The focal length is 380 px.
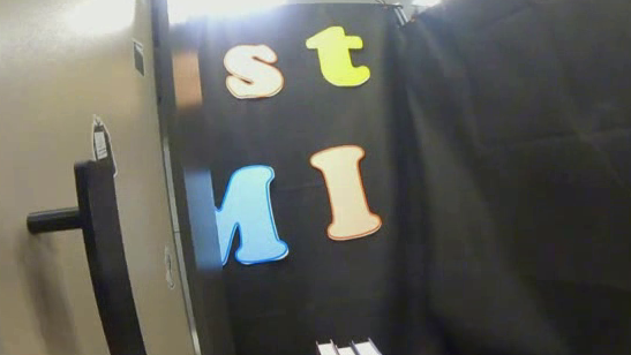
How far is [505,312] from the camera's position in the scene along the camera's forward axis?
31.60 inches

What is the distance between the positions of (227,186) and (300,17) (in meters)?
0.72

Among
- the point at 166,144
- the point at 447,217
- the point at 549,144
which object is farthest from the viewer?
the point at 447,217

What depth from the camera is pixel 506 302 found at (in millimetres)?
805

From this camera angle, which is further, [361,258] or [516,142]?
[361,258]

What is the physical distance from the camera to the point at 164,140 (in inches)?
16.85

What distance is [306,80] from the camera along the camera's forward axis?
3.807ft

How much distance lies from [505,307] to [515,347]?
0.12 meters

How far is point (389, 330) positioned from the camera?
3.347 feet

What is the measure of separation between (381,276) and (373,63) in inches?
30.22

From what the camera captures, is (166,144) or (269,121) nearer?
(166,144)

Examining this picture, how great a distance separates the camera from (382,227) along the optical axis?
1.08 metres

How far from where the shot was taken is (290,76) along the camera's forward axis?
1.16 metres

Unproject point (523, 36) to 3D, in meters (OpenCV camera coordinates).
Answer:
(0.474, -0.376, 0.697)

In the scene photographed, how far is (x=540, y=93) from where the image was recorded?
697 millimetres

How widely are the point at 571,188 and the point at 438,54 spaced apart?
0.59m

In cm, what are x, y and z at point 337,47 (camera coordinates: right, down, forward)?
(8.6, -49.8, 120.0)
